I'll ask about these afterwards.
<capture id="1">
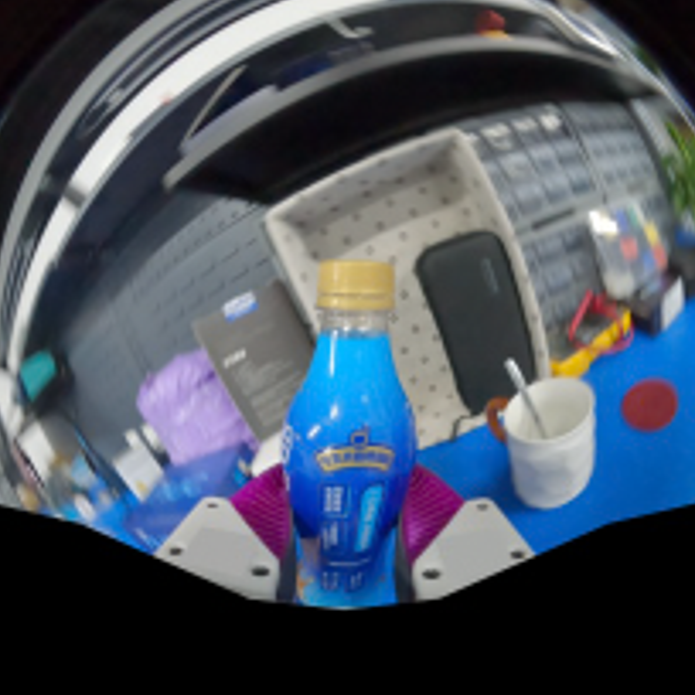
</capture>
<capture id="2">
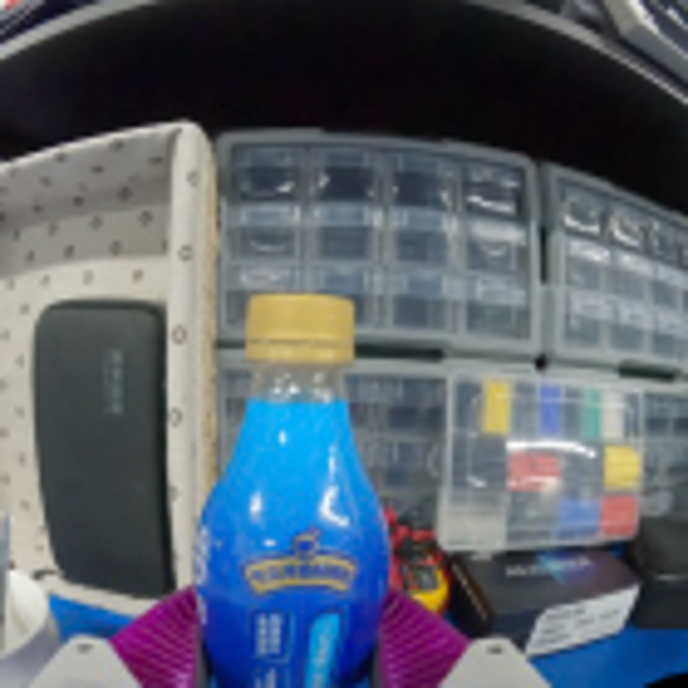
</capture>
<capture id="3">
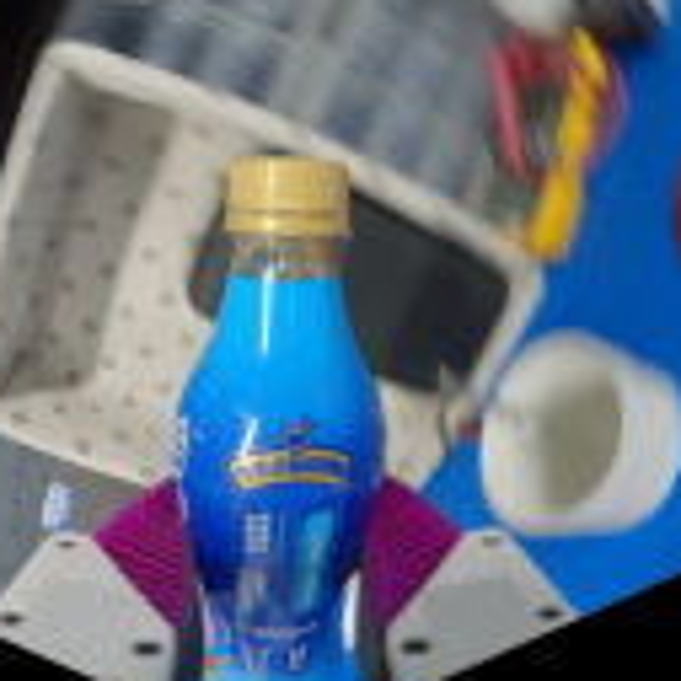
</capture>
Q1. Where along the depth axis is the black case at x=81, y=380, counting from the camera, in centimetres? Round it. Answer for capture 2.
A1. 24 cm or so.

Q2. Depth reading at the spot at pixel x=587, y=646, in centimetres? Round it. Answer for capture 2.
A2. Around 22 cm.

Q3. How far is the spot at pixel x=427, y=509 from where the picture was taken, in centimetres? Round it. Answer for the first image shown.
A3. 10 cm from the camera.

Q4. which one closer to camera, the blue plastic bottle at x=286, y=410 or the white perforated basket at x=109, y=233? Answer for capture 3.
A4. The blue plastic bottle is closer to the camera.

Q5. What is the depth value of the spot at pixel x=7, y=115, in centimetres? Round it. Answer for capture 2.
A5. Roughly 28 cm from the viewpoint.

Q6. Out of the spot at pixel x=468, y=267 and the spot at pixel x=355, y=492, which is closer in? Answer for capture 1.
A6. The spot at pixel x=355, y=492, by the look of it.

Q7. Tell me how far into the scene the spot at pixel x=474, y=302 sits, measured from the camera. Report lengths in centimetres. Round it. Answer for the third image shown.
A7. That's 32 cm.

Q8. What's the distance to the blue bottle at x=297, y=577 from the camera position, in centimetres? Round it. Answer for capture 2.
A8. Roughly 9 cm.

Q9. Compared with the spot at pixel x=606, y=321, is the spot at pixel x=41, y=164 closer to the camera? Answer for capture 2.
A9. Yes

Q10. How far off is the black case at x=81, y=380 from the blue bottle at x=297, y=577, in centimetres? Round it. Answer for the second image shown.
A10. Around 22 cm, point to point.

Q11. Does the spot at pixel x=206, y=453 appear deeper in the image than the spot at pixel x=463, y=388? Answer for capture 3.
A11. No

